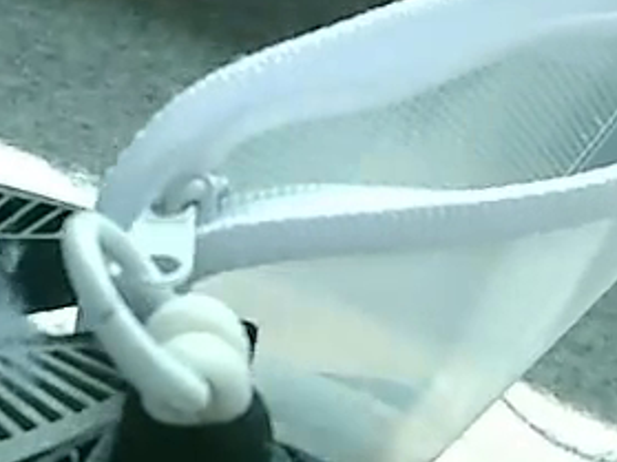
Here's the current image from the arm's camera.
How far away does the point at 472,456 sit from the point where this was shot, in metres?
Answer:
That's 0.348 m.
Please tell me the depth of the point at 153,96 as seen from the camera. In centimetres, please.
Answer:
Approximately 44.4 cm.
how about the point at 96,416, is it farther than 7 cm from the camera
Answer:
yep
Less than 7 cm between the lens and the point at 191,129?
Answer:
nope
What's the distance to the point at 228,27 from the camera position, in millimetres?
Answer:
Roughly 487 mm from the viewpoint.
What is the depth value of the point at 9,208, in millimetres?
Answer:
Roughly 148 mm from the viewpoint.
